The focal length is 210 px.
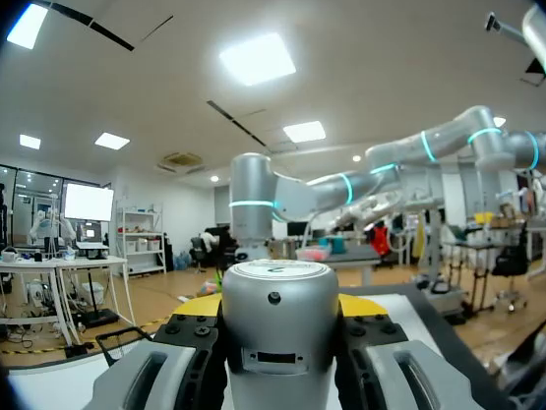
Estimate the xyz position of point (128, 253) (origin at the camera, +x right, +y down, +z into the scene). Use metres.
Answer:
(-3.107, 1.013, 3.596)

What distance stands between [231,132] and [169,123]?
103.6cm

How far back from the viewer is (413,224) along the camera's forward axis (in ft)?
14.192

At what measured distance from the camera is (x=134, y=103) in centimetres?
205.5

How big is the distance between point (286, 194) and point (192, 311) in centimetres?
44.1

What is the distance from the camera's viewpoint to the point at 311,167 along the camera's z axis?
490.4 centimetres

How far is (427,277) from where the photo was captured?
1.690m

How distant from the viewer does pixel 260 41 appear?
4.633 feet

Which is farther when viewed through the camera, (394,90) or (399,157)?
(394,90)

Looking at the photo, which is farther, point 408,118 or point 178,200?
point 178,200

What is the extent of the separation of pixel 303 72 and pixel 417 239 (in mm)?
3771

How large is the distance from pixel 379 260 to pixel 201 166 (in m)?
4.366

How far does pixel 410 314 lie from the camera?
405 mm

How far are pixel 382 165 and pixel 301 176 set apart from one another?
464.0 cm

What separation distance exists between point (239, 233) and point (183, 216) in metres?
5.422

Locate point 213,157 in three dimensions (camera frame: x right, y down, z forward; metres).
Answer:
(-1.272, -1.011, 4.279)

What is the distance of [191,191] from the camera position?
18.339 feet

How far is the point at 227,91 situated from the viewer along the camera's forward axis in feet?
7.300

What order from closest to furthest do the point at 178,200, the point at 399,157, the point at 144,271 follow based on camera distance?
the point at 399,157, the point at 144,271, the point at 178,200

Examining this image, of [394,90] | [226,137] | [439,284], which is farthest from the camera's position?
[226,137]

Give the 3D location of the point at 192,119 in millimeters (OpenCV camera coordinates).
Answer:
(-1196, -1252, 2722)

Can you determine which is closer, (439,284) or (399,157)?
(399,157)

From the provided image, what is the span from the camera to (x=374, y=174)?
0.644m
